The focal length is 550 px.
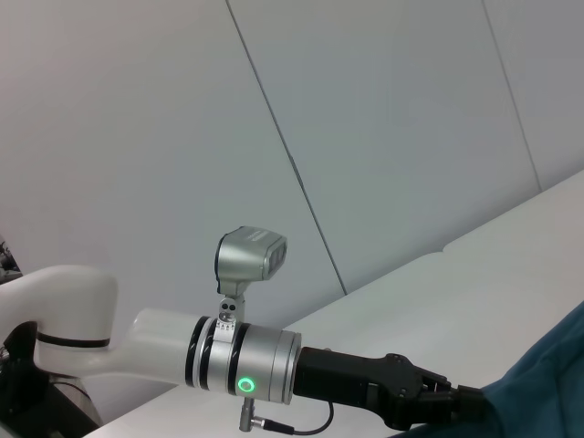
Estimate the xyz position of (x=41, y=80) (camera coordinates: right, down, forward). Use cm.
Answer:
(-31.2, -17.2, 68.1)

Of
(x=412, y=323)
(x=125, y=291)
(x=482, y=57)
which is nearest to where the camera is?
(x=412, y=323)

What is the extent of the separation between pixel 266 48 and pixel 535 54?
0.440 m

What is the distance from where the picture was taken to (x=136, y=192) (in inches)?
28.95

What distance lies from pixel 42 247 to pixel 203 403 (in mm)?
285

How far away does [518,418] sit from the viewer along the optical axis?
1.402ft

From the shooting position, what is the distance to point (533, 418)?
1.386 ft

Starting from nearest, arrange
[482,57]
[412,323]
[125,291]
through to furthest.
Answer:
1. [412,323]
2. [125,291]
3. [482,57]

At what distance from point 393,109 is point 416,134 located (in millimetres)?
54

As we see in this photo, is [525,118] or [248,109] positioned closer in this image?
[248,109]

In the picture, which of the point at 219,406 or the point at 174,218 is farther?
the point at 174,218

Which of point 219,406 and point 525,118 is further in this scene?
point 525,118

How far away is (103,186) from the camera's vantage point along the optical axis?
722 millimetres

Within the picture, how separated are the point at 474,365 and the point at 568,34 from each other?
63.4 centimetres

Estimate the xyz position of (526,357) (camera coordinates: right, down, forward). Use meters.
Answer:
(0.203, 0.121, 0.496)

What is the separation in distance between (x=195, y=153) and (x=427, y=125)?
0.355 metres

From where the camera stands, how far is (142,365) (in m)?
0.414

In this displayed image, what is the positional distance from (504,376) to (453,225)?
432 millimetres

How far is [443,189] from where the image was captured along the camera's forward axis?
2.862ft

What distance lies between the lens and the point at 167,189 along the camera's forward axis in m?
0.746

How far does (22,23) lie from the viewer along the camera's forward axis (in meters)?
0.665

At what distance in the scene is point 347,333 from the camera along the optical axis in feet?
2.317

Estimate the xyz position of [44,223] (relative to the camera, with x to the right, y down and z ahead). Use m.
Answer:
(-0.321, 0.002, 0.709)
